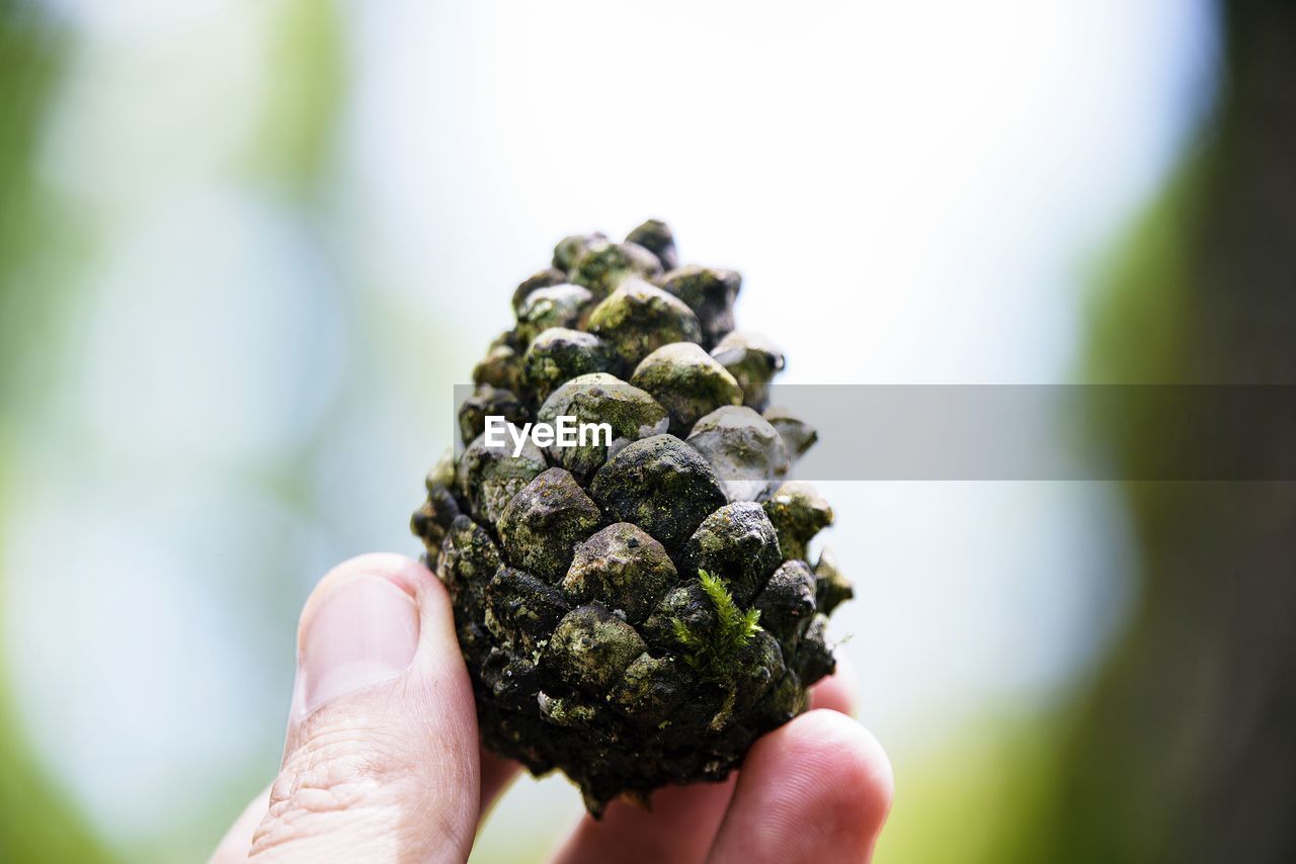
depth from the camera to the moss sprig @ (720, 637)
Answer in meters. 0.125 m
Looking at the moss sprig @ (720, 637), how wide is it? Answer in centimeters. 1.0 cm
